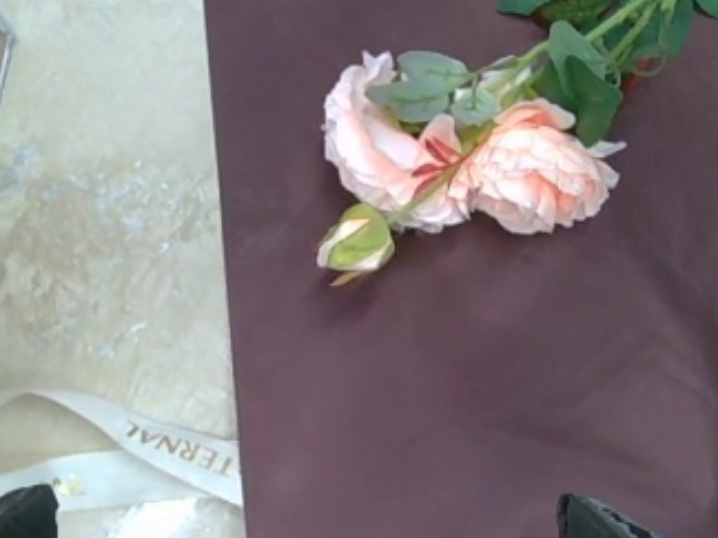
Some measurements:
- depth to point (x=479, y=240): 0.396m
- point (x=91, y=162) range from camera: 0.400m
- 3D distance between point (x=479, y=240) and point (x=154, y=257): 0.147m
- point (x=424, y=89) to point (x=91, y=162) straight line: 0.155m
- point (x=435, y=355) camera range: 0.384m
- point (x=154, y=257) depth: 0.392m
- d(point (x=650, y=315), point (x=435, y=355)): 0.100m
